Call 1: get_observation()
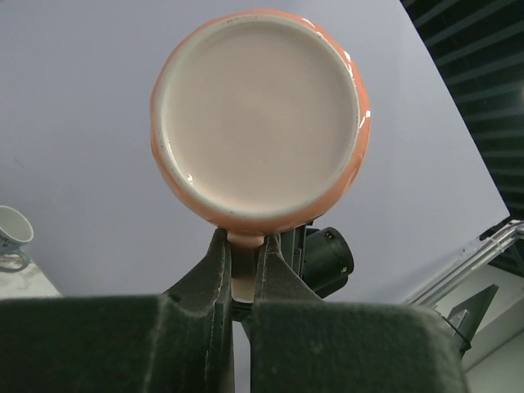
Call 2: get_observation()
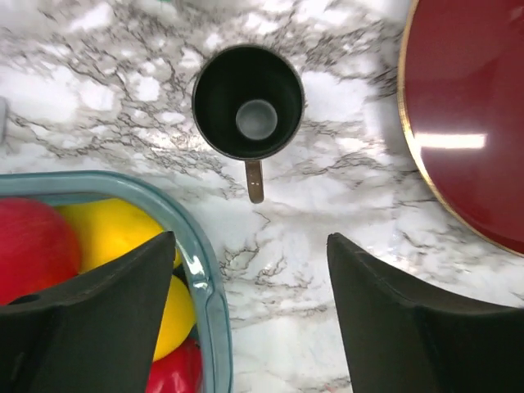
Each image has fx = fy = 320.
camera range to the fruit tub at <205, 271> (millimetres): 205
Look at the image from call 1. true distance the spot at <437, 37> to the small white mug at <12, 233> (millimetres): 2546
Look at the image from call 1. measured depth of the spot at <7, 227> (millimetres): 492
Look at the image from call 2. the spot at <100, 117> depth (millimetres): 278
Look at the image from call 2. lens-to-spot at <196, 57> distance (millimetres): 269
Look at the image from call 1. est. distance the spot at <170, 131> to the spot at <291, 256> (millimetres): 153
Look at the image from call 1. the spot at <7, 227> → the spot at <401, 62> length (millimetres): 823
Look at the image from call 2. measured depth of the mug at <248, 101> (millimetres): 264
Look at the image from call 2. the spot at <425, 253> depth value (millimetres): 281
